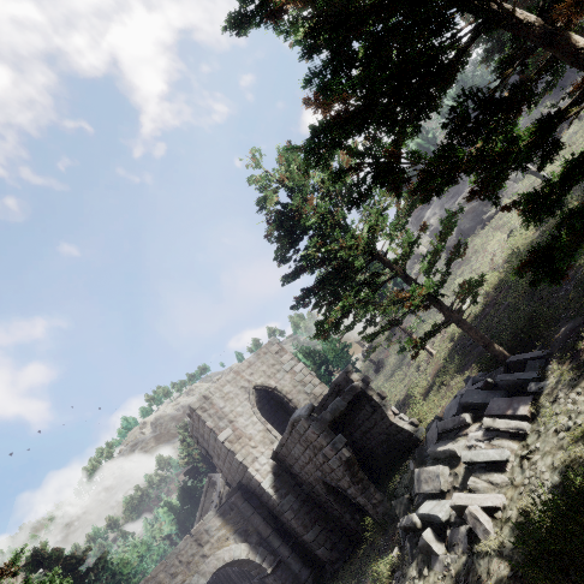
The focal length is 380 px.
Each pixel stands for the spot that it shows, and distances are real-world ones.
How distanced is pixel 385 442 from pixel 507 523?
9.81m

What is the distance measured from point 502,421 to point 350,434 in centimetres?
1044

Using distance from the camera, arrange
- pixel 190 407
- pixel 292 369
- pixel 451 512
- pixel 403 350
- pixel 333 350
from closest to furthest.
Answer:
pixel 451 512, pixel 403 350, pixel 190 407, pixel 292 369, pixel 333 350

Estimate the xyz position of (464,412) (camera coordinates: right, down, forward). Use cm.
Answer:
(504, 352, 1090)

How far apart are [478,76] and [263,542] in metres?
74.4

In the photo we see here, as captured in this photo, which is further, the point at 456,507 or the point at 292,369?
the point at 292,369

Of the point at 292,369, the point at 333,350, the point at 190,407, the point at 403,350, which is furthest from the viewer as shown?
the point at 333,350

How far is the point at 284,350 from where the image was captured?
21.8 metres

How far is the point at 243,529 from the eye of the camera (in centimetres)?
1826

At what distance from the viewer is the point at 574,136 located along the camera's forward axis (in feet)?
96.3

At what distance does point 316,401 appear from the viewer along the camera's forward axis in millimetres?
20270

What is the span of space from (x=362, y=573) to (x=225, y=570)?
22.4 metres

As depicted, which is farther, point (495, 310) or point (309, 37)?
point (495, 310)

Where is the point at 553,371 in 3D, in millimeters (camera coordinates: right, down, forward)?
(6473, 1977, 9168)

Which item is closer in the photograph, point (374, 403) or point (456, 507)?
point (456, 507)

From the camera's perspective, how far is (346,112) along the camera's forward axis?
401cm

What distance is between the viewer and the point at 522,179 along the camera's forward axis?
38102mm

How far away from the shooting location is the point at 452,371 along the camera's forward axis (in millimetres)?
16735

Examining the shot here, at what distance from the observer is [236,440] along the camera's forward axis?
18.3 m

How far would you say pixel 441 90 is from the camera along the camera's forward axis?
498 centimetres

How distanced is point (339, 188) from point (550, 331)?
760 centimetres

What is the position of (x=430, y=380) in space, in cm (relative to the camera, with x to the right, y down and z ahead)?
(718, 455, 1937)

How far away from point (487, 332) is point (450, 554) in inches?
392
